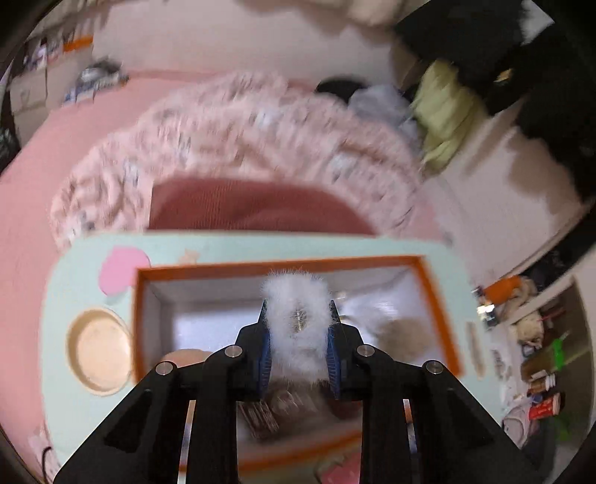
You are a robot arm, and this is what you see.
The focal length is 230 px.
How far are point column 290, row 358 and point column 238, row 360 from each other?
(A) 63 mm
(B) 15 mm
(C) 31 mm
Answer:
C
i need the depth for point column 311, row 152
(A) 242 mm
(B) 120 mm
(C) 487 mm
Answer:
C
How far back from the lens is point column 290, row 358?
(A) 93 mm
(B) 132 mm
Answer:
A
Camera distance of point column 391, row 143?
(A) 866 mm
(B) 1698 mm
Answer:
A
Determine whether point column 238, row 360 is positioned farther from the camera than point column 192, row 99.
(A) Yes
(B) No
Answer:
B
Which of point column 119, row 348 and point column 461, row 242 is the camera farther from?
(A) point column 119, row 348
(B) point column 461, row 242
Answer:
B
